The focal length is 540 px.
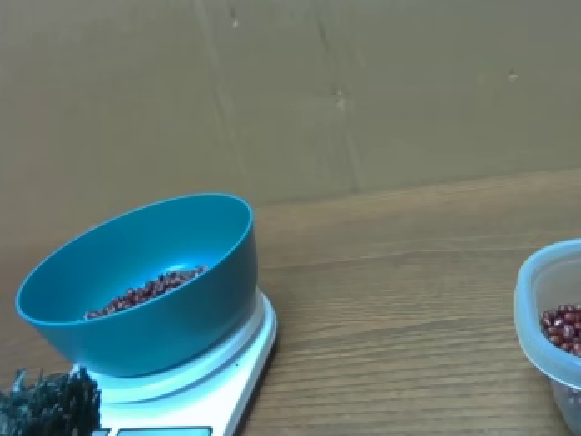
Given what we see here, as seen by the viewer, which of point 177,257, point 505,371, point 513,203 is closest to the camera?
point 505,371

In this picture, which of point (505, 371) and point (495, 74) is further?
point (495, 74)

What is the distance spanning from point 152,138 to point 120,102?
0.189ft

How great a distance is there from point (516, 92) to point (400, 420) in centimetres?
37.6

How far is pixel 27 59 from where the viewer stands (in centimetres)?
71.5

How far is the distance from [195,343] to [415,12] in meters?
0.39

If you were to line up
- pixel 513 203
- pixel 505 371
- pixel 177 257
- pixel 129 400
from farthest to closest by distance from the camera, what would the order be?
pixel 513 203 > pixel 177 257 > pixel 129 400 > pixel 505 371

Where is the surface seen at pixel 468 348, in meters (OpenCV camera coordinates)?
(0.122, 0.090, 0.360)

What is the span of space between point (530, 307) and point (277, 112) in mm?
431

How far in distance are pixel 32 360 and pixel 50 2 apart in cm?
41.4

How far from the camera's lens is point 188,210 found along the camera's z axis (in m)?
0.47

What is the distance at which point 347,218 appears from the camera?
0.59 meters

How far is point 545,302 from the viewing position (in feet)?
1.00

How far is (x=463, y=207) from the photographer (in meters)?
0.54

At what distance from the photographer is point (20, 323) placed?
584 millimetres

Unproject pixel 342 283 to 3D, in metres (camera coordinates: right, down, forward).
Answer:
(0.047, 0.058, 0.480)

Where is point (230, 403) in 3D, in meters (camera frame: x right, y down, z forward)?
(-0.037, 0.118, 0.353)

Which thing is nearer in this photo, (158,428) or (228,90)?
(158,428)

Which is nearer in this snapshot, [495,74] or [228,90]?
[495,74]

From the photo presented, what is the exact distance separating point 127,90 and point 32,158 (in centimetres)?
19.4

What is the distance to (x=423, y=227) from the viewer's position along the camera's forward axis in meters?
0.53

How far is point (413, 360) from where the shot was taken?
0.37m

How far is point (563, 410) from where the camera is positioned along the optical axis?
0.26m
